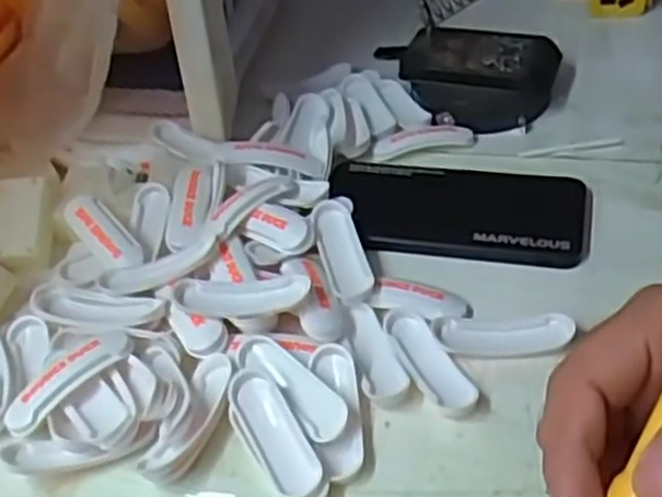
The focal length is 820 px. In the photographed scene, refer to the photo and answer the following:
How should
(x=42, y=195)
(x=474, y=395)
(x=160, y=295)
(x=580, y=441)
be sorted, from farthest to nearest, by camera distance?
(x=42, y=195)
(x=160, y=295)
(x=474, y=395)
(x=580, y=441)

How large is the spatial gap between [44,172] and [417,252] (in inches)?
10.15

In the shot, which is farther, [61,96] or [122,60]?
[122,60]

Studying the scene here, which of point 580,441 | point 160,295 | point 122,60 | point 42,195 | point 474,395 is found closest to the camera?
point 580,441

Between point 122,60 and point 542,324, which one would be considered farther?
point 122,60

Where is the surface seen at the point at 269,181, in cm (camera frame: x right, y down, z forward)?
(-3.7, -4.1, 49.6)

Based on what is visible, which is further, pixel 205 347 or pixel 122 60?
pixel 122 60

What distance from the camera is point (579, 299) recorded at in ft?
1.464

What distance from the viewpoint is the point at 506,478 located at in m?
0.366

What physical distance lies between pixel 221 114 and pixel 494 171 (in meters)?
0.178

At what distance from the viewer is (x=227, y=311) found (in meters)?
0.428

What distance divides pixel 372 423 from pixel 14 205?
0.257 metres

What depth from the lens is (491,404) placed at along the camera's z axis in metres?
0.397

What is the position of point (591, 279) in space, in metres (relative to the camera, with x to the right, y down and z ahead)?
(0.145, 0.017, 0.456)

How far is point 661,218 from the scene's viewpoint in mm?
485

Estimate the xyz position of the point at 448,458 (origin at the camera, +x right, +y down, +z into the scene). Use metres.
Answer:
(0.054, 0.096, 0.376)

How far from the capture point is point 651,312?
250mm

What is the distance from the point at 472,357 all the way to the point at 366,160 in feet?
0.586

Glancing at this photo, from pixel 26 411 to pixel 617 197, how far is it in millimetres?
355

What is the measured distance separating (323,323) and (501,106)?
232mm

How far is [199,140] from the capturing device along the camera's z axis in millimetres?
537

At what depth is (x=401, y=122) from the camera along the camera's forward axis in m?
0.580

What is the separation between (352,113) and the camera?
1.909 feet
